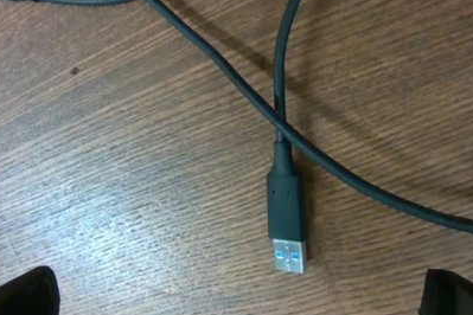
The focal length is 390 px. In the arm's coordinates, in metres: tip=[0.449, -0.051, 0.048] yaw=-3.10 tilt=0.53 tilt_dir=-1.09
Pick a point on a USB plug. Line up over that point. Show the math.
USB plug: pixel (286, 195)
Where the gripper would land: (279, 246)
Error right in the picture ≈ 0.003 m
Error up in the picture ≈ 0.019 m
Picture right, in the arm's axes = (cos(yaw), sin(yaw)) = (cos(-3.10), sin(-3.10)) = (-0.999, -0.042)
Picture up, in the arm's axes = (-sin(yaw), cos(yaw)) = (0.042, -0.999)
Move = error right · picture right + error up · picture up = 0.003 · (-0.999, -0.042) + 0.019 · (0.042, -0.999) = (-0.002, -0.019) m
Goal = tip + move = (0.449, -0.051) + (-0.002, -0.019) = (0.447, -0.070) m
Length of the move = √((-0.002)² + (-0.019)²) = 0.019 m
Lined up already (within 0.02 m)? 0.019 < 0.02, so yes
